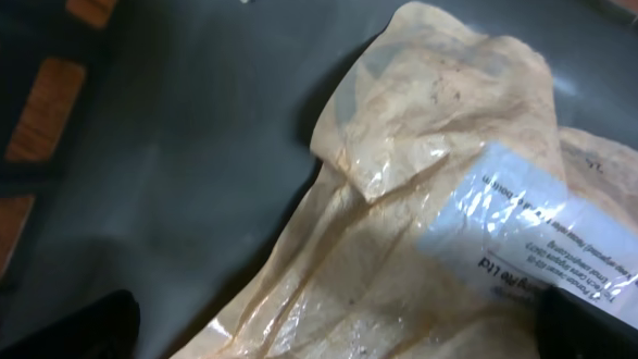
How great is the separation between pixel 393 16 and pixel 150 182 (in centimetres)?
8.7

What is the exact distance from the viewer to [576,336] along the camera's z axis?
70 millimetres

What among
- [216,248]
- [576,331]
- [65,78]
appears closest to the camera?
[576,331]

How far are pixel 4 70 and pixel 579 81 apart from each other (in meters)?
0.146

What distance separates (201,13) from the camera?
0.328 feet

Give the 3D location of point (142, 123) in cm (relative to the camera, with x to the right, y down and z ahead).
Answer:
(-5.2, -1.7, 10.6)

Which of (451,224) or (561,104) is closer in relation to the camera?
(451,224)

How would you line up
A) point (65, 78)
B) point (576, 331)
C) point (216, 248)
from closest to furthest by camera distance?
1. point (576, 331)
2. point (65, 78)
3. point (216, 248)

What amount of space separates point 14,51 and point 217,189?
0.057 m

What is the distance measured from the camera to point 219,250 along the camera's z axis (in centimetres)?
11.4

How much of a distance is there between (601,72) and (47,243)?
0.557ft

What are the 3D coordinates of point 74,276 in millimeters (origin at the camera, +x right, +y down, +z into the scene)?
(-77, 31, 111)

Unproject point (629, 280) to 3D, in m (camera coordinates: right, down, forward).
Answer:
(0.073, 0.023, 0.080)

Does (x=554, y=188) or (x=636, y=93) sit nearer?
(x=554, y=188)

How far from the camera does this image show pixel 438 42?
96mm

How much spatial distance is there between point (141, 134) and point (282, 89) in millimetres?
44

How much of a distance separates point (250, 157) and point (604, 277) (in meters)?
0.097

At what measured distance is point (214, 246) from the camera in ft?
0.372

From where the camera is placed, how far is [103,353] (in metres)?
0.075

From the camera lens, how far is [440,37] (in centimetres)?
9.7

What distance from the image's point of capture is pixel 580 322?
6.9cm

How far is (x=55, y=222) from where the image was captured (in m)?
0.105

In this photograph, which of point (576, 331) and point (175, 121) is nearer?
point (576, 331)
